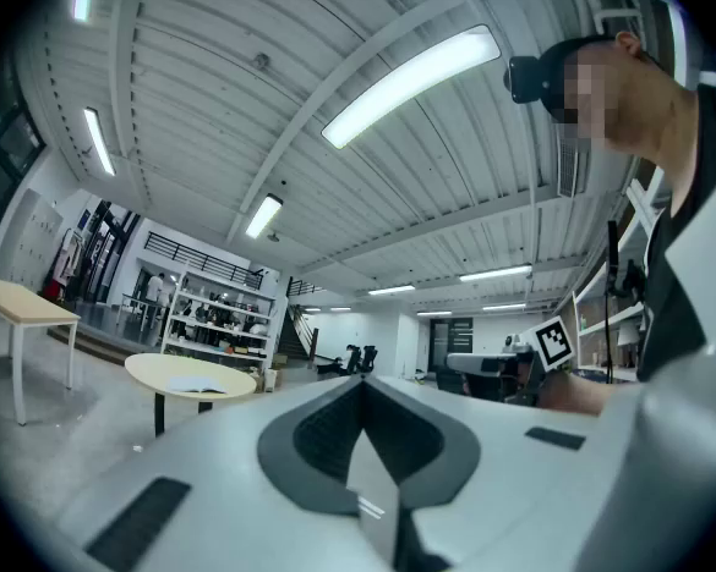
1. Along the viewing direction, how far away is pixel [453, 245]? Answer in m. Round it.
2.83 m.
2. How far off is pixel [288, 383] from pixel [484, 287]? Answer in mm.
They're about 5465 mm apart.
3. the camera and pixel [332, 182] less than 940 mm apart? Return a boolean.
False
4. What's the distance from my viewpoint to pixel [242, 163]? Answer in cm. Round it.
I'd say 175 cm.
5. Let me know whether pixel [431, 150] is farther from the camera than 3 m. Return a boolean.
False
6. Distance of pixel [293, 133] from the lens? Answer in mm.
Roughly 1253 mm.
